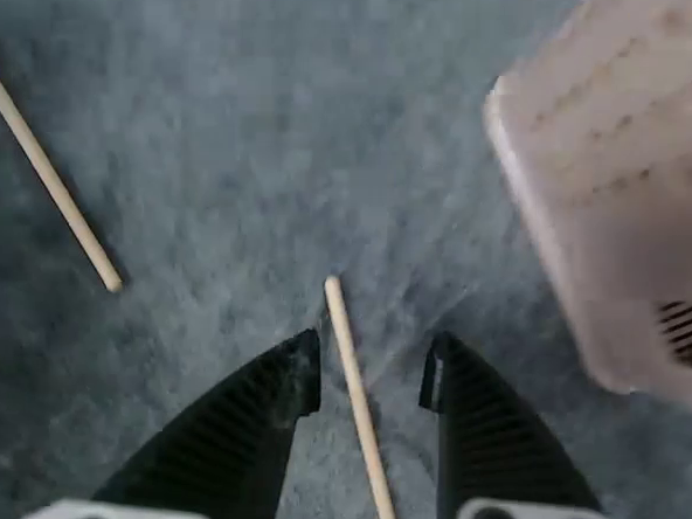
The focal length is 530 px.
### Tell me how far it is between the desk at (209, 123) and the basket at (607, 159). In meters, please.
roughly 0.154 m

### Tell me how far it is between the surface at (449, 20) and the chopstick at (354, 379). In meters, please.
roughly 0.164 m

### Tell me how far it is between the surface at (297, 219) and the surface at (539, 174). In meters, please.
roughly 0.098 m

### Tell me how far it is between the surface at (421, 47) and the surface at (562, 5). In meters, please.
roughly 0.069 m

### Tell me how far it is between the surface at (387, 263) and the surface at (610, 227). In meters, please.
roughly 0.088 m

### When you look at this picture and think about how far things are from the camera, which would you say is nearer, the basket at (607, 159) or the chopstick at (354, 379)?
the basket

